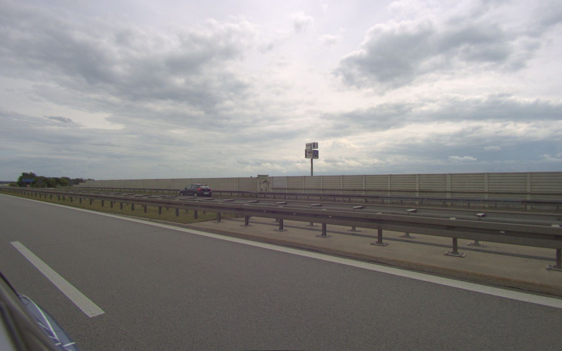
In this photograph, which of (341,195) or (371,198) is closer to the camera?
(371,198)

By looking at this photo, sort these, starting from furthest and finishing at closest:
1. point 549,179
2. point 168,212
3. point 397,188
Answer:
point 397,188
point 549,179
point 168,212

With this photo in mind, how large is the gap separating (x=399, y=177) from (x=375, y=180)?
1772mm

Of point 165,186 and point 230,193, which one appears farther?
point 165,186

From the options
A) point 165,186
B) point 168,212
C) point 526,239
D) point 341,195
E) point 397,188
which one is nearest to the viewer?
point 526,239

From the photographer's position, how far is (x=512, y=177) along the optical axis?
17.1m

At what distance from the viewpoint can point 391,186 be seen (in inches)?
859

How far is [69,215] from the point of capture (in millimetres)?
12858

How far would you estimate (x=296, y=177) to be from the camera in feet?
91.2

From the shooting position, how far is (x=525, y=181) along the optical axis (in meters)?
16.8

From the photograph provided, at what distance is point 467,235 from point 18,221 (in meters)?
14.2

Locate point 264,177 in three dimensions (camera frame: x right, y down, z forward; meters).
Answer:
(-1.31, 0.30, 31.90)

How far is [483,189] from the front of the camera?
59.3 feet

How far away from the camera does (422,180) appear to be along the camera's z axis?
20.4 meters

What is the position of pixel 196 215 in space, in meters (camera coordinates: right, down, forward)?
(-3.19, 1.60, 11.62)

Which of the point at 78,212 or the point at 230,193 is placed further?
the point at 230,193

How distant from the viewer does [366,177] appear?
2310 centimetres

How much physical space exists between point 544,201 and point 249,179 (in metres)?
25.0

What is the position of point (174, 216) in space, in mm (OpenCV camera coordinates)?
(-4077, 1602, 11592)

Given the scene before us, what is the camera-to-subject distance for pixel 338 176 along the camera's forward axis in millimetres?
24825

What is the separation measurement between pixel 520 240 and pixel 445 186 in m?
17.1

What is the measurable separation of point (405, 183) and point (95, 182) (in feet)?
221

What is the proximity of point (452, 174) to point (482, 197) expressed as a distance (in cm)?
253
